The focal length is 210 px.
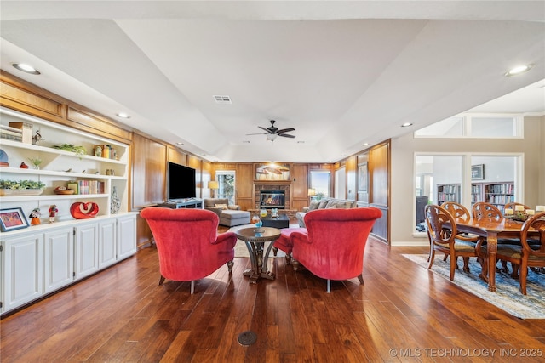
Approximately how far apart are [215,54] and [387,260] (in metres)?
4.33

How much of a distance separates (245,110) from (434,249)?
4.27 metres

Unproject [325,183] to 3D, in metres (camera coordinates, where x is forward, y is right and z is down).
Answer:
(9.60, 2.48, 0.08)

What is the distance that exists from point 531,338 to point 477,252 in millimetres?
1325

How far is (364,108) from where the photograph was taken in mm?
3859

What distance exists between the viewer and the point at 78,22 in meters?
1.81

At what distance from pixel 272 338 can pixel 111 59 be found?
3.32 metres

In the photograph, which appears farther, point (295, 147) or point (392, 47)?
point (295, 147)

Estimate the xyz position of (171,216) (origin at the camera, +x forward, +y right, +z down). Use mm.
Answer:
(2338, -1144, 396)

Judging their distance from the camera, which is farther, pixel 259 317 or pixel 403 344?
pixel 259 317

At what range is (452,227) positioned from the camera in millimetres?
2910

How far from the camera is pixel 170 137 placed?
15.9ft

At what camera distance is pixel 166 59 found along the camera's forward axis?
251cm

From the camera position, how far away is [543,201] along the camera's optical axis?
4863 mm

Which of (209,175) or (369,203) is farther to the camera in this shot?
(209,175)

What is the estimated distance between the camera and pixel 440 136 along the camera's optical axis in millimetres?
4930

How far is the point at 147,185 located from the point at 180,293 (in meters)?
3.08

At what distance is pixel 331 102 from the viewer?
387cm

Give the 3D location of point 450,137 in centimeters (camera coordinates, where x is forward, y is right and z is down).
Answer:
(494, 426, -106)

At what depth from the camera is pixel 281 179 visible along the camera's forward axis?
9.34 m

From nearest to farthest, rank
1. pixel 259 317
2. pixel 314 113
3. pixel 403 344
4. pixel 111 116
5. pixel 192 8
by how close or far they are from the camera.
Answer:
pixel 192 8, pixel 403 344, pixel 259 317, pixel 111 116, pixel 314 113

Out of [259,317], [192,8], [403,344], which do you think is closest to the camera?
[192,8]

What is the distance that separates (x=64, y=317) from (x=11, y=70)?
2588 mm
